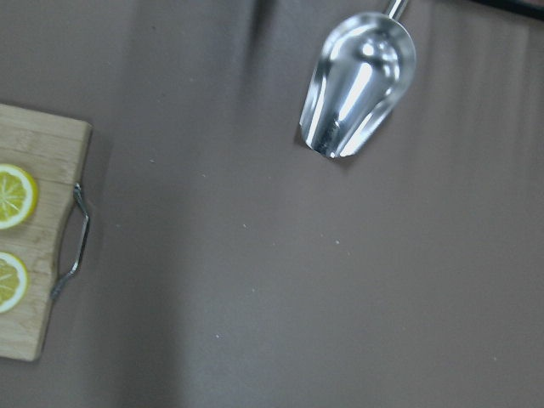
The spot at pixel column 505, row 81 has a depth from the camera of 45 centimetres.
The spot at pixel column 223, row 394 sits 41 centimetres from the camera.
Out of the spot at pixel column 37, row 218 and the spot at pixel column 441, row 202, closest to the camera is the spot at pixel column 37, row 218.
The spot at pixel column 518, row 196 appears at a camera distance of 45 centimetres.
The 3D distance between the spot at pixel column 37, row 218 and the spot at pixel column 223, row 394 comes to 26 centimetres.
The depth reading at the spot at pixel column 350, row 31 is 41 centimetres.
